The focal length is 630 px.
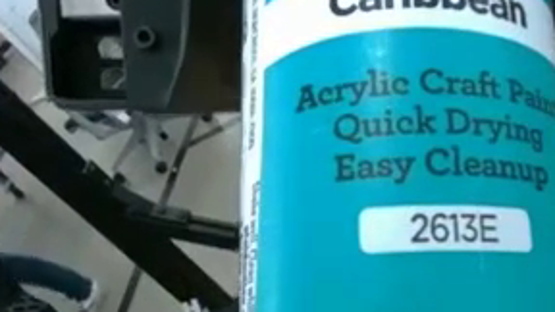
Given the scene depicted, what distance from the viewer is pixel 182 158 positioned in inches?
133.82

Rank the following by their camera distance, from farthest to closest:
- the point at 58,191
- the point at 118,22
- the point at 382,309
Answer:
the point at 58,191
the point at 118,22
the point at 382,309

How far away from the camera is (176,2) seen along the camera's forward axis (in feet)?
0.492

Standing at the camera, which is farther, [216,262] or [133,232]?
[216,262]

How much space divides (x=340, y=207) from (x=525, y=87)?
26 millimetres

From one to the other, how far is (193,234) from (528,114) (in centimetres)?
57.2

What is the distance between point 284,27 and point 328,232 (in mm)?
26

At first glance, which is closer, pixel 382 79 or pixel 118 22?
pixel 382 79

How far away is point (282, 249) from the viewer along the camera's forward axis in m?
0.069

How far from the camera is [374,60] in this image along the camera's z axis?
6.8 cm

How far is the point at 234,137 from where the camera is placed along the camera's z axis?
321.1 cm

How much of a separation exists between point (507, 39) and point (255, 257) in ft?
0.126

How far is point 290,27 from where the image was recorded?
0.075 m

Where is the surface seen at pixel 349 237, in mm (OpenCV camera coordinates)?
(7, 8, 63)

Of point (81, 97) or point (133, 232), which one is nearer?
point (81, 97)

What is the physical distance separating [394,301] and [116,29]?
0.135 metres

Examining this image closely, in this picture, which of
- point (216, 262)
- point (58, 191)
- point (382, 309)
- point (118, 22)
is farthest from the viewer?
point (216, 262)

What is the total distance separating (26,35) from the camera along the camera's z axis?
410.2 centimetres

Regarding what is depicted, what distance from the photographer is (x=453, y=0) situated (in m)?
0.070

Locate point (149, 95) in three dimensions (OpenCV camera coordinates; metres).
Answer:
(-0.030, -0.014, 0.153)

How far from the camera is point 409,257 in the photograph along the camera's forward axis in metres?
0.060

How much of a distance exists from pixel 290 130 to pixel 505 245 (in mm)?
27

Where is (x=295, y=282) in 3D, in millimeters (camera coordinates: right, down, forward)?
(2, 13, 66)
